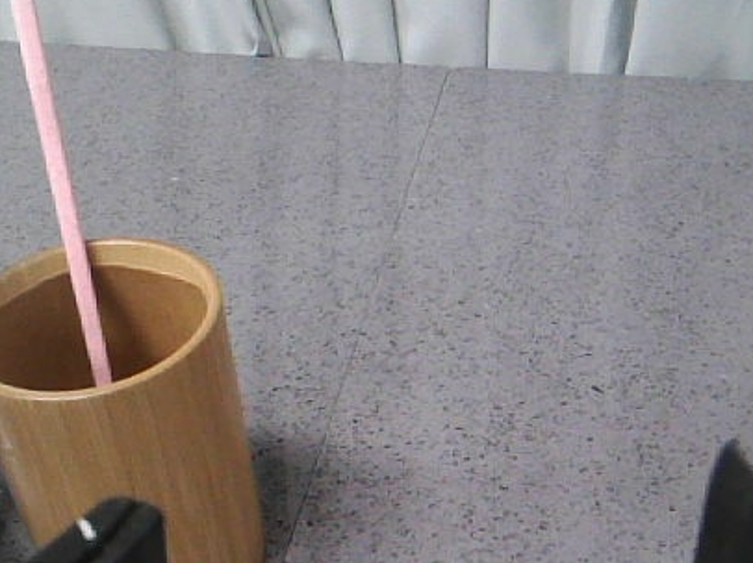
Tell me which way, left or right, the TCP should go for the cup at x=156, y=437. Tell me briefly.
Hmm, left.
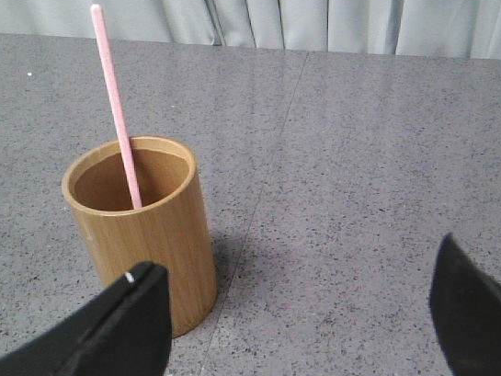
Tell me which way, left or right, the TCP should go for the pale pink chopstick at x=108, y=75. Tell me briefly.
Hmm, left.
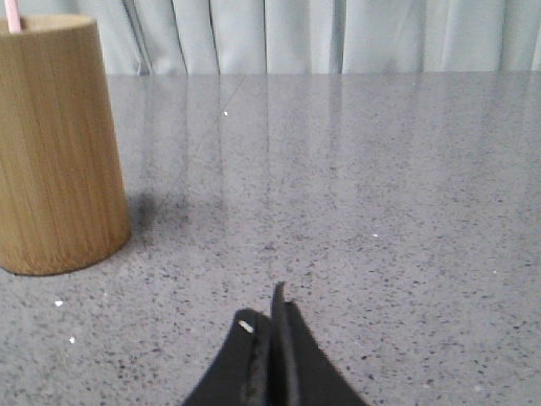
Tell me which way, left or right, the TCP should go for the bamboo holder at x=29, y=99. Tell me briefly.
Hmm, left.
